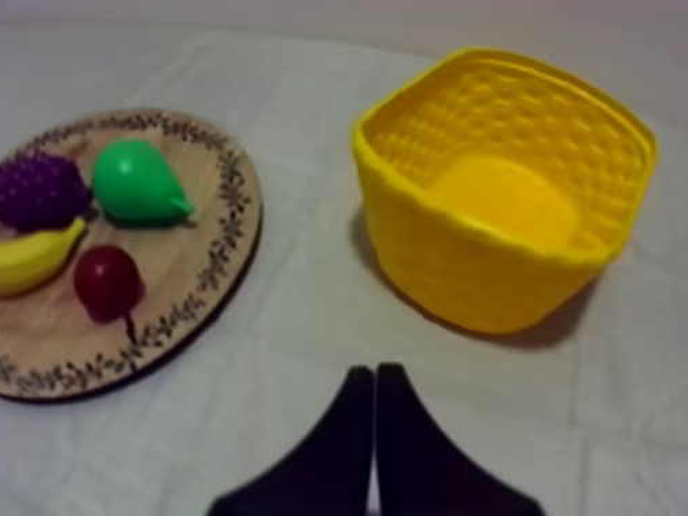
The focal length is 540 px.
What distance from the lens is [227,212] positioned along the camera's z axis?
1.302 ft

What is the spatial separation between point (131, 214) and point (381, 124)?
0.198 meters

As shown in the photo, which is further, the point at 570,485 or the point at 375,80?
the point at 375,80

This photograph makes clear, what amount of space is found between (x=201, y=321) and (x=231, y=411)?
0.061 metres

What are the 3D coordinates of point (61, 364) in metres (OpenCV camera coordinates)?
(-0.189, 0.069, 0.314)

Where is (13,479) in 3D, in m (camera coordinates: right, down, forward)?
(-0.210, 0.136, 0.267)

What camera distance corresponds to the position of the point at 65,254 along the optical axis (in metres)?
0.364

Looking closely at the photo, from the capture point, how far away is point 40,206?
37.3 centimetres

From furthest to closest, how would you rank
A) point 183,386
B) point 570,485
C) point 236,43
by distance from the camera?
point 236,43 → point 183,386 → point 570,485

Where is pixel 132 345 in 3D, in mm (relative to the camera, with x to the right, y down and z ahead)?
(-137, 56, 323)

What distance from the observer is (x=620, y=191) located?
0.371m

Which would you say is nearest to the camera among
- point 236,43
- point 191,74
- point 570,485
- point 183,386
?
point 570,485

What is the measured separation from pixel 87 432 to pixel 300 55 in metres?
0.451

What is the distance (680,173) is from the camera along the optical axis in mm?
478

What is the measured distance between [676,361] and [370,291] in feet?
0.776

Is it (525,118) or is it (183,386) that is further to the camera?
(525,118)

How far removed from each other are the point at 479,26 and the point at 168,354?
46.8cm

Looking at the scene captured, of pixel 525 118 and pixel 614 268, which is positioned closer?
pixel 614 268

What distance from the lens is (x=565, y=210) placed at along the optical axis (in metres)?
0.426

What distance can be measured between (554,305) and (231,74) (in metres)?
0.413

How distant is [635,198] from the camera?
0.305 metres

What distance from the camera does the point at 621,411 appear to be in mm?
314

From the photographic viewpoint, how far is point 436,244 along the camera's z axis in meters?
0.297
